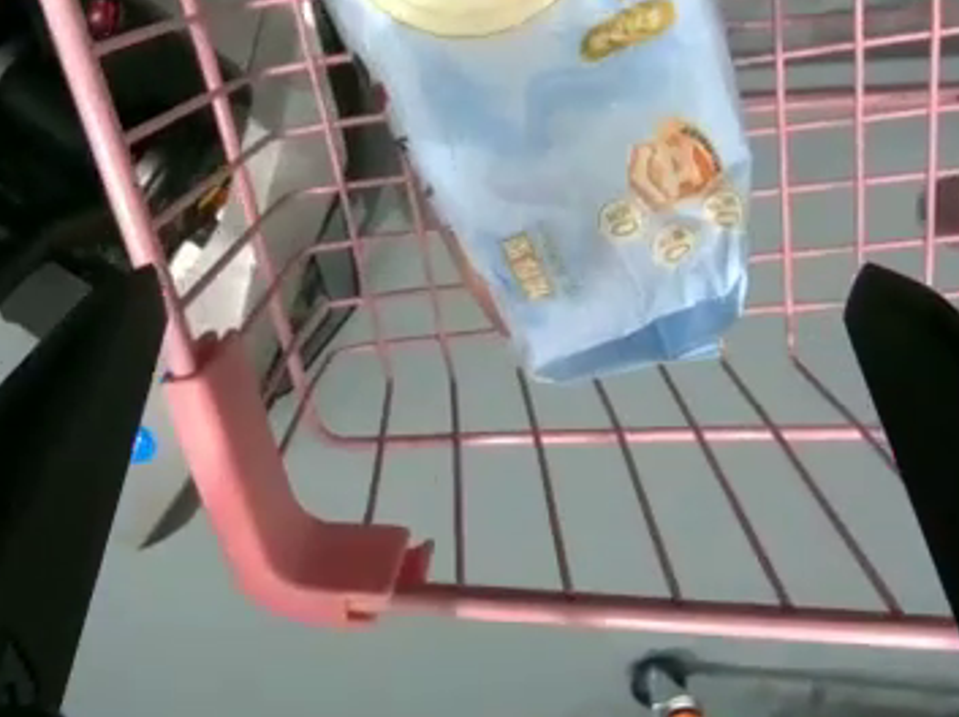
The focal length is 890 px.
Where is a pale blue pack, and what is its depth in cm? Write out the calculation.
Pixel: (514, 85)
Edge pixels: (392, 124), (724, 37)
Span in pixels = sqrt((724 - 392)^2 + (124 - 37)^2) = 343 px
Physical span: about 7.9 cm
Depth = focal length * physical span / span in pixels = 890 * 7.9 / 343 = 20.5 cm
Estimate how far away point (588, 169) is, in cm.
21.3
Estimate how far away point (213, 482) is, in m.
0.238
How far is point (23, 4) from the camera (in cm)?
71.0
